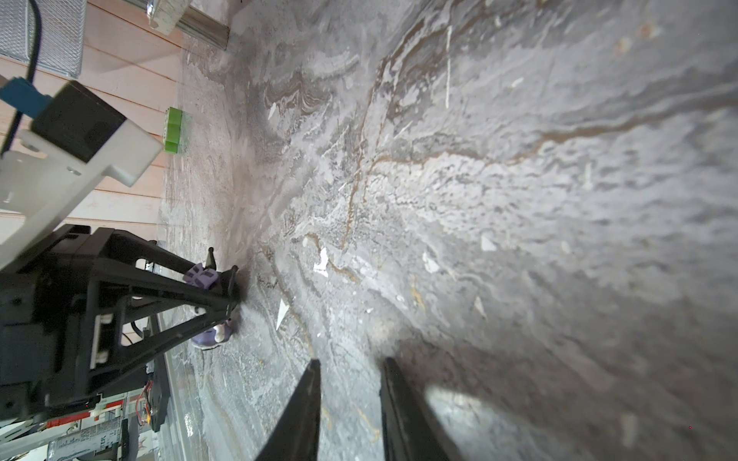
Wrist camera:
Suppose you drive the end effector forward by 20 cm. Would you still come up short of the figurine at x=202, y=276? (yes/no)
no

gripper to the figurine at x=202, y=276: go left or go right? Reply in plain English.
That's left.

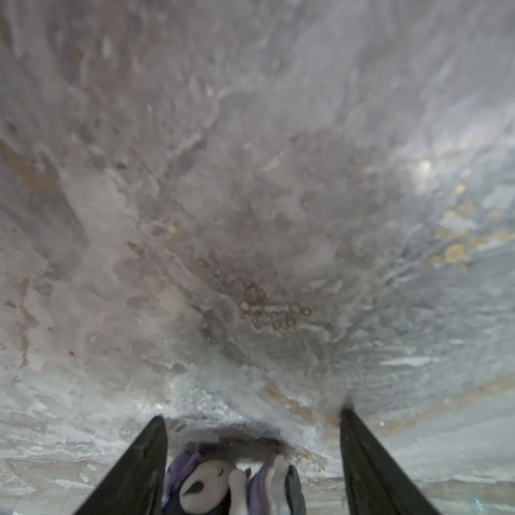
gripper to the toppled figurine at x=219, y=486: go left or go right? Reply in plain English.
That's left.

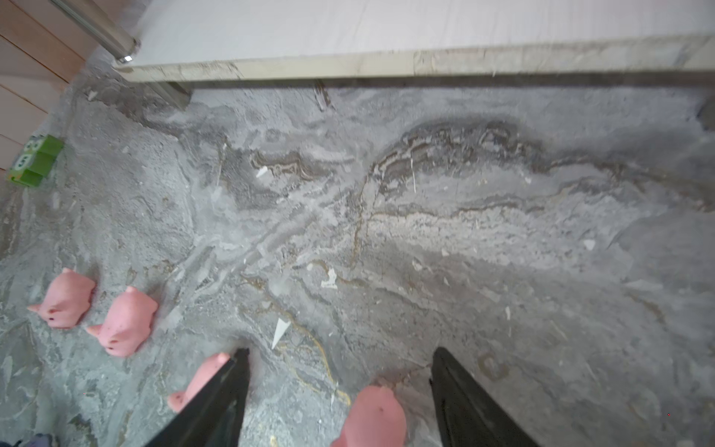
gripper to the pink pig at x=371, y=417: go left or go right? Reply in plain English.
That's right.

